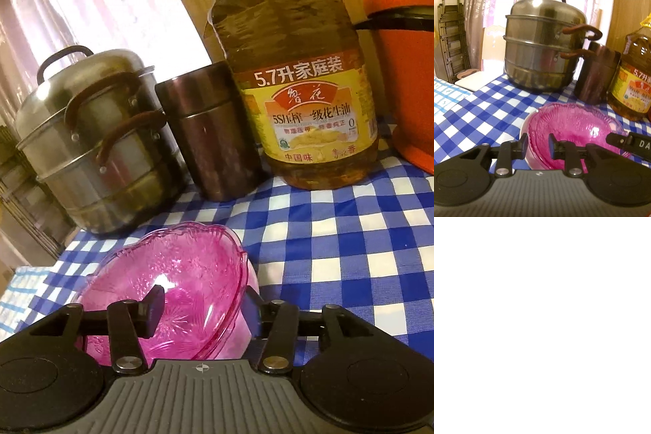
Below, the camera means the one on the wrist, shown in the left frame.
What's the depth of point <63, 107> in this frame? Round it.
Approx. 11 in.
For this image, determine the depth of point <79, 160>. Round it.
Approx. 12 in.
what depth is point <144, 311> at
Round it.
Approx. 4 in.
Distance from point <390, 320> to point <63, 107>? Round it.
Approx. 17 in.
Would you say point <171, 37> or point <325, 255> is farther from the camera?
Point <171, 37>.
